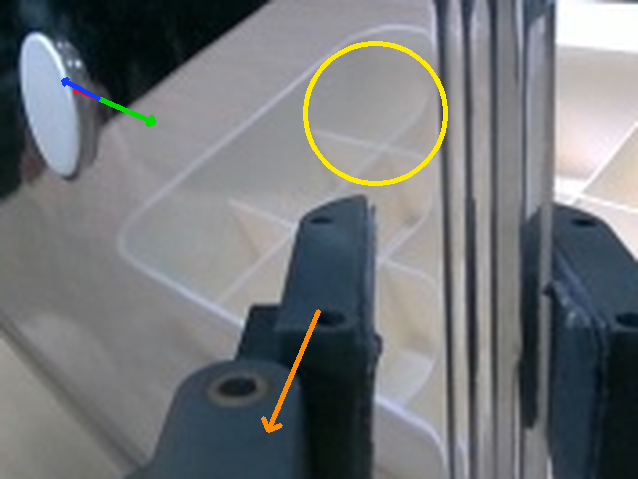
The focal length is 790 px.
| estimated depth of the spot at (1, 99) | 26.9 centimeters. |
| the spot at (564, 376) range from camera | 8.1 centimeters. |
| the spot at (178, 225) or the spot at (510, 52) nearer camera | The spot at (510, 52). |
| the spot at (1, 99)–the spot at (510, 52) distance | 23.5 centimeters. |
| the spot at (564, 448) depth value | 8.3 centimeters. |
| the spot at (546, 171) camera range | 7.7 centimeters. |
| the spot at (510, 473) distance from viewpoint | 8.6 centimeters. |
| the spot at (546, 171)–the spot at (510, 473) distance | 3.4 centimeters. |
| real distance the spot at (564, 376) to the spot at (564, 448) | 0.8 centimeters. |
